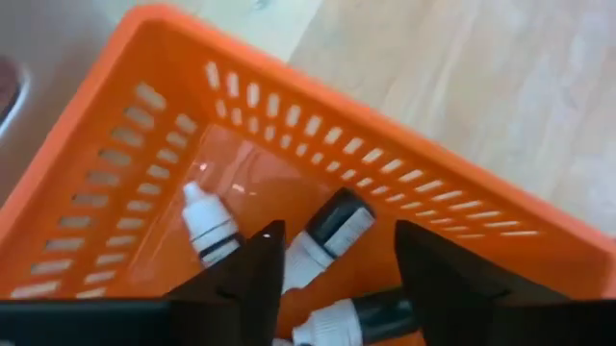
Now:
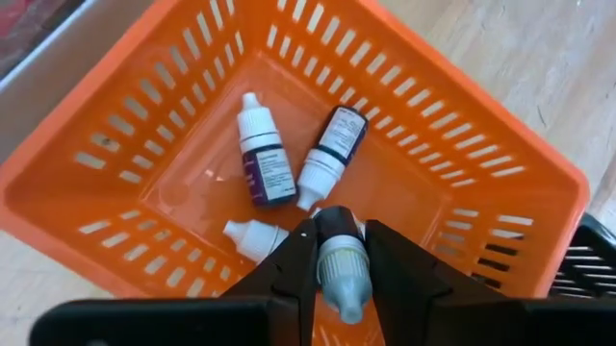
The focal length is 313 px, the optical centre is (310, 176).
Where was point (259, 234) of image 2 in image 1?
hidden
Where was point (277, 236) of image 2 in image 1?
hidden
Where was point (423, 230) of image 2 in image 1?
hidden
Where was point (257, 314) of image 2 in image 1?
on the gripper
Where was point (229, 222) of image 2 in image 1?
hidden
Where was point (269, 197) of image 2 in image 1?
hidden
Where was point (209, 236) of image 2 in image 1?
hidden
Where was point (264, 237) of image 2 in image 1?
hidden
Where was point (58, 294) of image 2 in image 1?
out of view
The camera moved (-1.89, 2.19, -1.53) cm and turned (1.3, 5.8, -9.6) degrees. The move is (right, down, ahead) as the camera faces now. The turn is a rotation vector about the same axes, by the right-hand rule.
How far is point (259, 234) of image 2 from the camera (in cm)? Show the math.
Same point in image 1: hidden, so can't triangulate
Depth by eye ≈ 13.0 cm
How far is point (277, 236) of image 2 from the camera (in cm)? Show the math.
Same point in image 1: hidden, so can't triangulate
Depth by eye ≈ 13.3 cm
